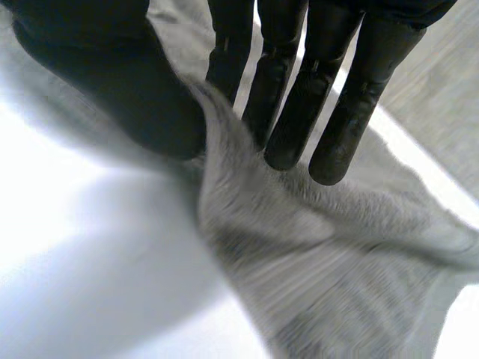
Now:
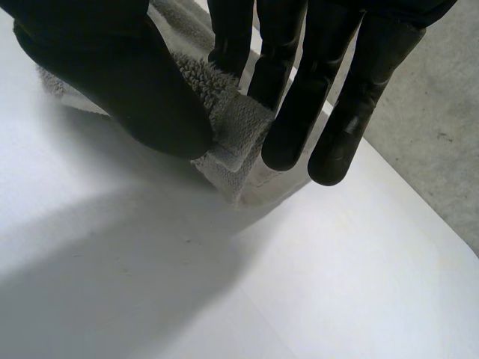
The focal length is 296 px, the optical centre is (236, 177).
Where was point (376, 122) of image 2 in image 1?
out of view
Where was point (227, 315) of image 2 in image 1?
out of view
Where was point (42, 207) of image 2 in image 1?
out of view
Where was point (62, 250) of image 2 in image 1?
out of view
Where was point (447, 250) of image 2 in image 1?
out of view
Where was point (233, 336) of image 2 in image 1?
out of view
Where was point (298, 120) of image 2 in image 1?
moved
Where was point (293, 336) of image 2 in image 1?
out of view
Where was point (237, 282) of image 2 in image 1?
out of view
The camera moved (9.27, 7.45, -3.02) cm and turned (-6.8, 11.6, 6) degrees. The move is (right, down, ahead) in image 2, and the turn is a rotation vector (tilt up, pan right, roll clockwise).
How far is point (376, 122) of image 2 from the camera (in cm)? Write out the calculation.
In image 1: out of view, so can't triangulate
Depth by eye: about 61.6 cm
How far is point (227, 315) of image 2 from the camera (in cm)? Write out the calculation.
In image 1: out of view, so can't triangulate
Depth by eye: about 16.9 cm
